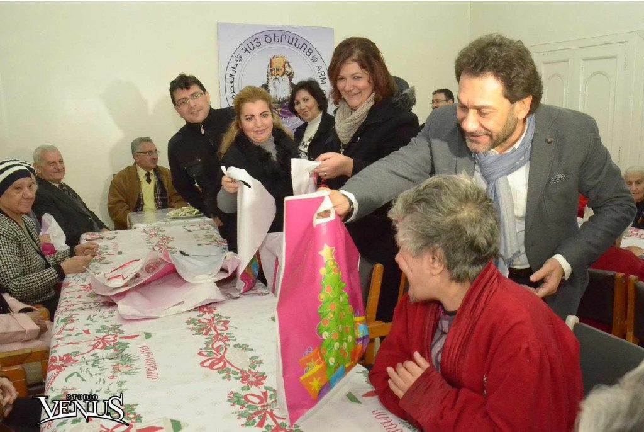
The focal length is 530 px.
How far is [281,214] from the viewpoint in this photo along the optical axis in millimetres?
2611

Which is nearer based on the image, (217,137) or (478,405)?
(478,405)

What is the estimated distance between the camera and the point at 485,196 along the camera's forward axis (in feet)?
4.08

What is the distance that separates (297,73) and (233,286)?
4.52 meters

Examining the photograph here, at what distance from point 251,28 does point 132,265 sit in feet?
14.9

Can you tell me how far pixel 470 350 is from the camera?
3.81 feet

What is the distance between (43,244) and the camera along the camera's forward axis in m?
3.40

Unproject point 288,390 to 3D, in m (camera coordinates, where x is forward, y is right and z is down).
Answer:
(1.25, -0.08, 0.41)

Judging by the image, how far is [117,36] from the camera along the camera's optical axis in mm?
5621

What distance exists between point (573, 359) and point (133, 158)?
213 inches

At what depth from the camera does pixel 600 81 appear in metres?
5.50

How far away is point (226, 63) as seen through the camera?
6.05 metres

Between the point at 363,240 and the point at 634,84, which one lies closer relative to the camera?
the point at 363,240

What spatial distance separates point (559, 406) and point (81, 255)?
2.63 m

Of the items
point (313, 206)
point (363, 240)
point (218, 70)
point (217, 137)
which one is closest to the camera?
point (313, 206)

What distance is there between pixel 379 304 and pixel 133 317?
109cm

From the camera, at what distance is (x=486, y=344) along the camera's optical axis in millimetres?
1146

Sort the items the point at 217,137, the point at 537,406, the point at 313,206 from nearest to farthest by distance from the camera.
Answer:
1. the point at 537,406
2. the point at 313,206
3. the point at 217,137

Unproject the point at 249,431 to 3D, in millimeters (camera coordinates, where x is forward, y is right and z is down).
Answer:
(1230, -170, 504)

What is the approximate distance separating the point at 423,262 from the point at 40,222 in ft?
13.9

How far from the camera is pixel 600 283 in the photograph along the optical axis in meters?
2.41

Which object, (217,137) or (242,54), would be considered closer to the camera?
(217,137)

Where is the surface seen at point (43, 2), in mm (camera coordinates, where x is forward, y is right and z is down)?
(5328, -2818, -2156)
